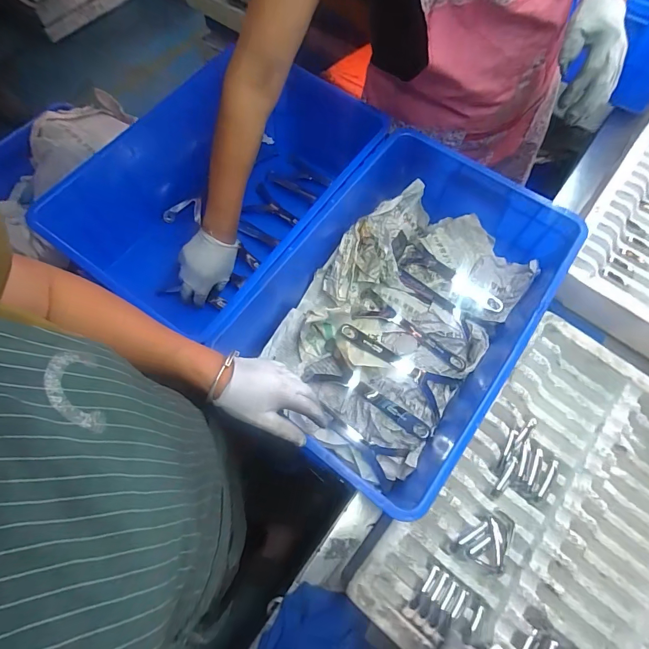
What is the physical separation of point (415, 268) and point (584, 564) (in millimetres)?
519

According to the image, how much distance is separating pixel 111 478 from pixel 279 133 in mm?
796

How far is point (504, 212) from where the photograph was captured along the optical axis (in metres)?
0.661

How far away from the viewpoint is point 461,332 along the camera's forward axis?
2.160 feet

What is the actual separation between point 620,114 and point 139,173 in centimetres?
112.5

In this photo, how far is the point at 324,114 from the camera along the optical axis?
29.49 inches

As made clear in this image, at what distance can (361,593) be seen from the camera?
1.685ft

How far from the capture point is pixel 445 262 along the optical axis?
714 millimetres

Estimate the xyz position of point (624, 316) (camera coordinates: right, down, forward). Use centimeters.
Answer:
(54.6, -1.5, 70.3)

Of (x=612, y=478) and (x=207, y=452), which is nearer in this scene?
(x=207, y=452)

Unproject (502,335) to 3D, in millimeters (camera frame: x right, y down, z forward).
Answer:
(310, 20, 674)

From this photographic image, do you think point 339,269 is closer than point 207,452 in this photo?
No

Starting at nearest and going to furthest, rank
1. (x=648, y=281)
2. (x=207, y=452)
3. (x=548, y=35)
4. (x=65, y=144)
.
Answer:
(x=207, y=452), (x=548, y=35), (x=648, y=281), (x=65, y=144)

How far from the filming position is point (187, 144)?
0.771 m

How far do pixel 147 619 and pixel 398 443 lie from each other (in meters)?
0.434

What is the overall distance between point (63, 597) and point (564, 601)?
62.6cm

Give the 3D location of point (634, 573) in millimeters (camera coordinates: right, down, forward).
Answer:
(442, 355, 552)

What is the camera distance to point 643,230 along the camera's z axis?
0.783m

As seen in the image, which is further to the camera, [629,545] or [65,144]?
[65,144]

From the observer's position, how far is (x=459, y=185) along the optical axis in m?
0.678

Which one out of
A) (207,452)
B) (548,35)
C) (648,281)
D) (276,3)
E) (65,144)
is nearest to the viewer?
(207,452)

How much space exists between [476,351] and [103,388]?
1.857 feet

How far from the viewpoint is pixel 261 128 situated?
59.7cm
